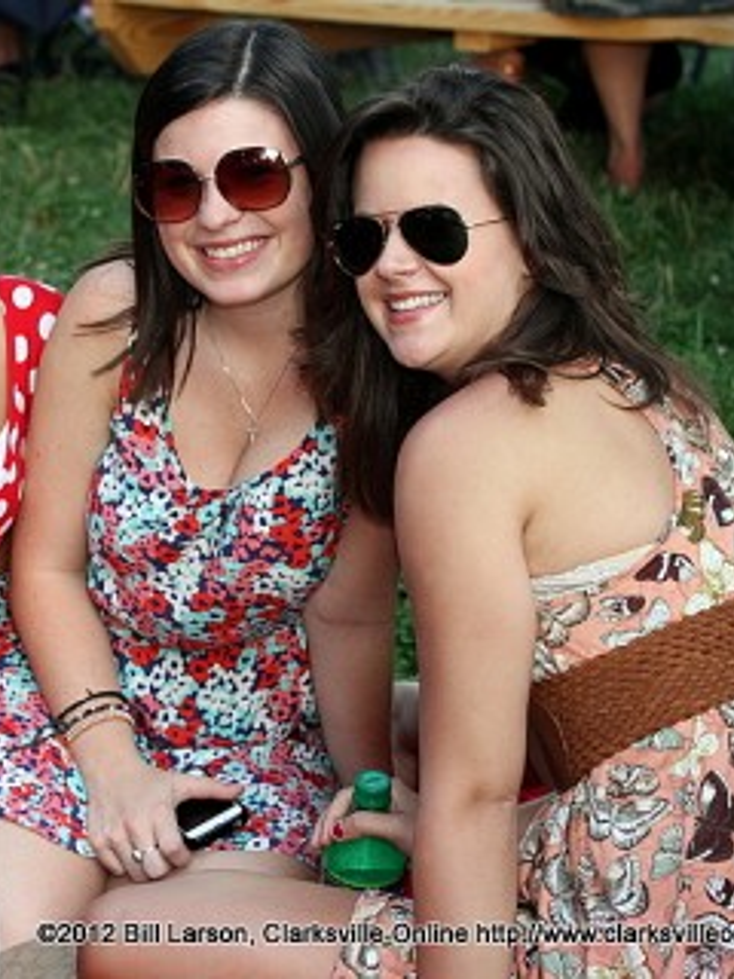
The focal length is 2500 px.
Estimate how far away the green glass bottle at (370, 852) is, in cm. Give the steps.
Opposite edges: (364, 770), (364, 890)
Actual size: about 15.8 cm
Apparent size = 890 - 770 = 120 px
Depth = focal length * actual size / apparent size = 2500 * 15.8 / 120 = 329.2 cm
